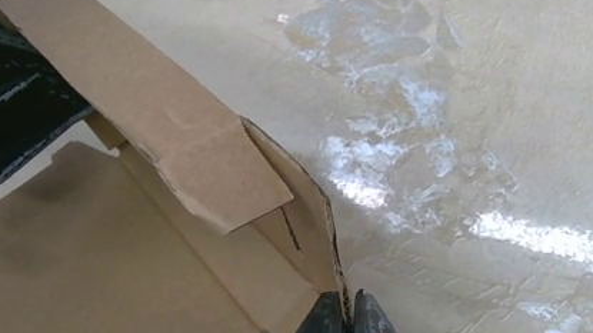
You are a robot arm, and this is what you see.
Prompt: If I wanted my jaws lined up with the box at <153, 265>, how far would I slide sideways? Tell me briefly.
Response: Close to 7.8 cm left.

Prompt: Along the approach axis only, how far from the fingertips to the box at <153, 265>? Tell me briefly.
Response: Still 5.2 cm.

